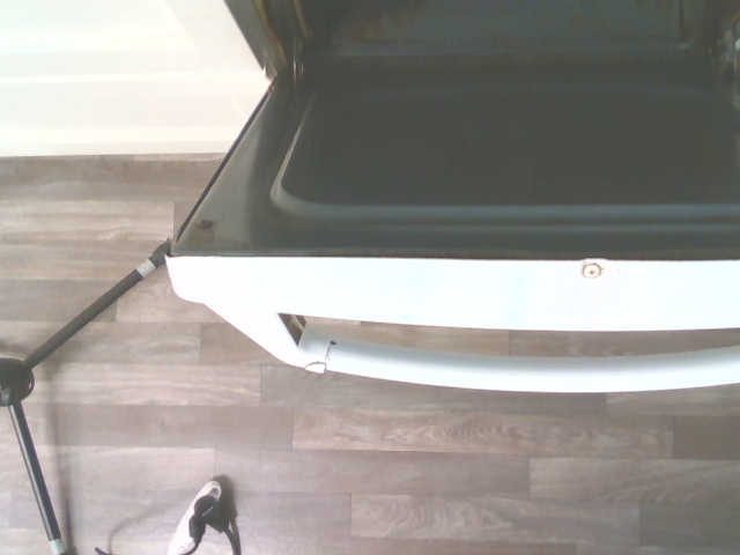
dist the handle seen at 520,368 to the point at 716,509? Reply in plain English.
=> Going straight from the handle seen at 520,368 to the point at 716,509 covers 80.7 cm.
dist the point at 43,405 to the point at 35,457? Reply in plain English.
=> Going straight from the point at 43,405 to the point at 35,457 covers 8.5 cm.
dist the point at 224,454 to the point at 397,464? Reply in plain English.
=> Going straight from the point at 224,454 to the point at 397,464 covers 26.8 cm.
dist the point at 180,482 to the point at 106,365? Reply in plain English.
=> Going straight from the point at 180,482 to the point at 106,365 covers 21.7 cm.
Estimate depth: the handle seen at 520,368. Reply in plain English.
=> Relative to the camera, the handle seen at 520,368 sits at a depth of 44.6 cm.
Say the depth of the point at 224,454. Reply in plain English.
=> The distance from the camera to the point at 224,454 is 109.7 cm.
Estimate the distance between the camera and the point at 180,482. Reply in plain English.
=> The distance from the camera to the point at 180,482 comes out to 109.8 cm.
What's the range from the camera to the point at 397,464? Reply in plain English.
=> The point at 397,464 sits 108.7 cm from the camera.
